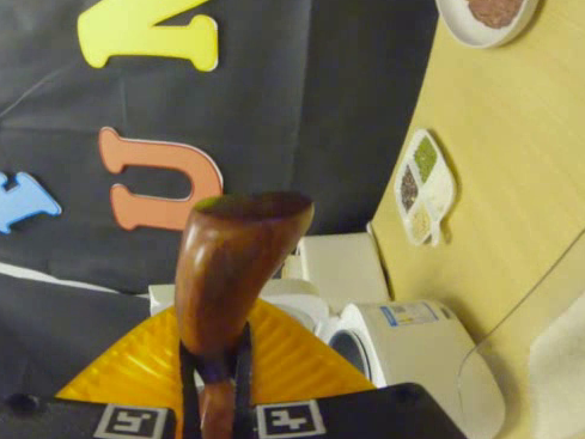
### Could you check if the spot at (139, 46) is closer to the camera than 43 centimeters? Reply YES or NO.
NO

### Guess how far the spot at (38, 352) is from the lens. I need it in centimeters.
Roughly 98.1 centimeters

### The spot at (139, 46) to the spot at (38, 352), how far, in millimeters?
Roughly 1108 millimeters

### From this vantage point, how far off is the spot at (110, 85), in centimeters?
Roughly 63.4 centimeters

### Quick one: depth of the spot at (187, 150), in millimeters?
Roughly 729 millimeters

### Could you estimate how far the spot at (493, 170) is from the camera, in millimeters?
Roughly 447 millimeters

